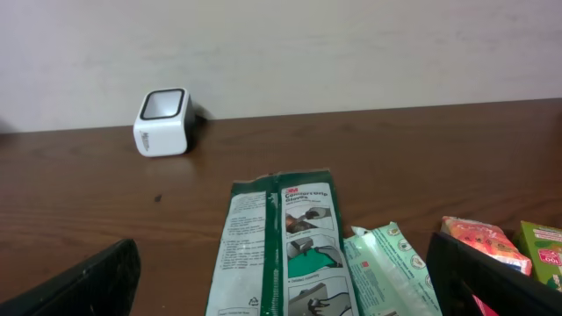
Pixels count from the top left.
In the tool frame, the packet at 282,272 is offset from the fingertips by 3 millimeters right, 137 millimeters down and 125 millimeters forward.
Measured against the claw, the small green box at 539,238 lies right.
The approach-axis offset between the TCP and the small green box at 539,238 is 124 millimeters.
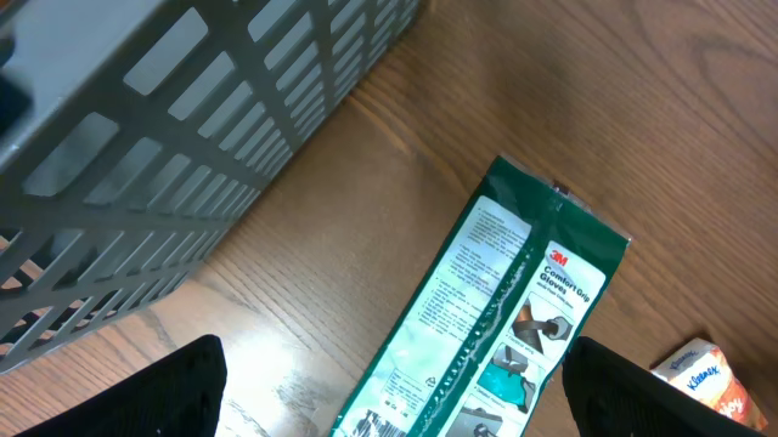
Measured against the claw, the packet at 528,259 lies right.
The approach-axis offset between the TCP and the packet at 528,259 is 212 millimeters.
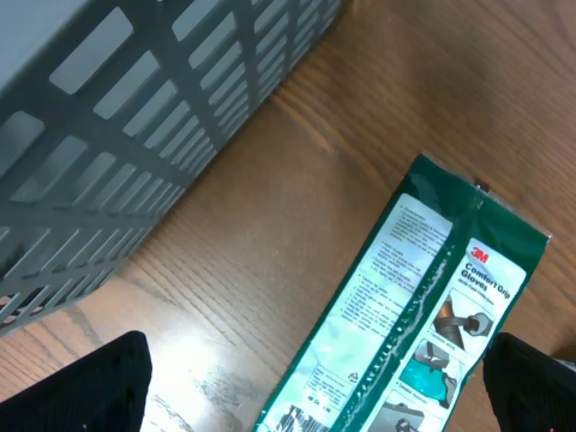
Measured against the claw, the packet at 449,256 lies right.
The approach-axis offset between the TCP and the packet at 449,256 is 212 millimeters.
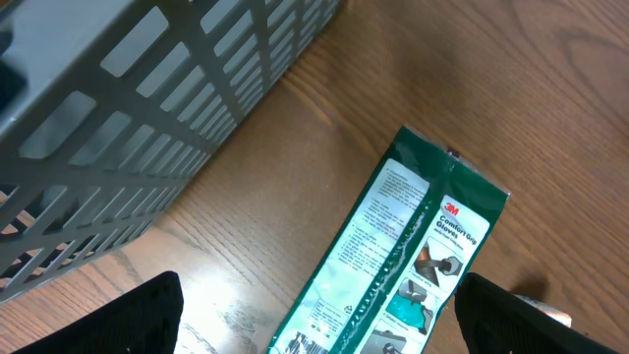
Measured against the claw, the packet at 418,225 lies right.
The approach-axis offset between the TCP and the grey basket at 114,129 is 51 millimeters.
